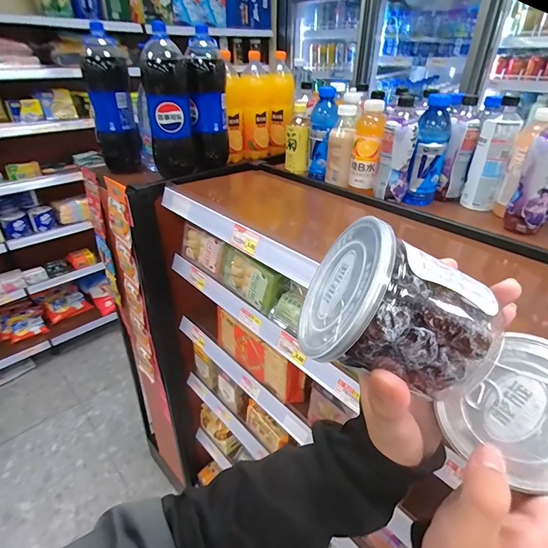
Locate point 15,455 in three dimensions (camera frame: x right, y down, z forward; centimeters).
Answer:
(-114.6, 80.7, 156.6)

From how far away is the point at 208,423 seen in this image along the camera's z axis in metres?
1.221

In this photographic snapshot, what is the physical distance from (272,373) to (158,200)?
48.2 centimetres

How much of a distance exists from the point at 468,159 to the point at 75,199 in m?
1.846

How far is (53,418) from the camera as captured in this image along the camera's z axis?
1798 mm

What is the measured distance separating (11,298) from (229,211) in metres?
1.362

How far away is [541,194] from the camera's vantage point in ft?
1.942

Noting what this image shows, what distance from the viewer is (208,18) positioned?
208.9cm

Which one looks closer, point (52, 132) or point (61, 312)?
point (52, 132)

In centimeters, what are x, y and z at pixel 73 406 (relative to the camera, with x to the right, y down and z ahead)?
(-104.9, 69.3, 184.7)

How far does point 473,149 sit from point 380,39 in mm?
1625

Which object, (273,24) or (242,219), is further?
(273,24)

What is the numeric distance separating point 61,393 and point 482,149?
2164mm

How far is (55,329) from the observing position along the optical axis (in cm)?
210.9

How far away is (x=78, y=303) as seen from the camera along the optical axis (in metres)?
2.244

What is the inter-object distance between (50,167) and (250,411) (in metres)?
1.587

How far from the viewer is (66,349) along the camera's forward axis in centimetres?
214.5

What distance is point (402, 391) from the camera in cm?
18.0

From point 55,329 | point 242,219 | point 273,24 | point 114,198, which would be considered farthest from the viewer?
point 273,24

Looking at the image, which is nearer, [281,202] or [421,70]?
[281,202]

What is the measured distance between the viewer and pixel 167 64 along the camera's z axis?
2.534ft

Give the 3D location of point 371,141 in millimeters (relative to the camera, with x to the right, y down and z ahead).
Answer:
(199, -270, 720)

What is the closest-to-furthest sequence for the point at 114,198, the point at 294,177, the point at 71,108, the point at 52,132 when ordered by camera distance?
the point at 114,198 → the point at 294,177 → the point at 52,132 → the point at 71,108
